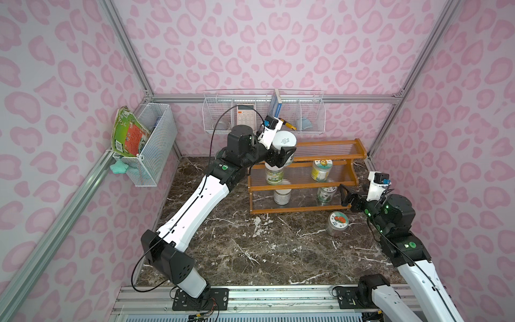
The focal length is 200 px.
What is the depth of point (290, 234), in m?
0.915
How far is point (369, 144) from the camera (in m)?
1.210
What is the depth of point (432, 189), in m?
0.838
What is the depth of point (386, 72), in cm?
89.7
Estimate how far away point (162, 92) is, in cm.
96.7
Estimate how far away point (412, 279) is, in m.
0.466
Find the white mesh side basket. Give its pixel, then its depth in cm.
(146, 169), 74.2 cm
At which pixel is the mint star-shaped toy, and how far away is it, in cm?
(119, 167), 63.9 cm
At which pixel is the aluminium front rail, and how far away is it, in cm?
(311, 303), 74.1 cm
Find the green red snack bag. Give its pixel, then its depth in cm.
(129, 136), 75.5 cm
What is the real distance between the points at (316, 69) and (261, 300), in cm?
98.3
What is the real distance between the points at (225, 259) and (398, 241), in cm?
63.6
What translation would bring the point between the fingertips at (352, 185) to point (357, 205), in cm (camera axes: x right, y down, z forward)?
-2.1, 5.8, -8.7
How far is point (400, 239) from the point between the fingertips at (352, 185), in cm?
24.0
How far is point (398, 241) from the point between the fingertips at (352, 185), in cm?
24.5
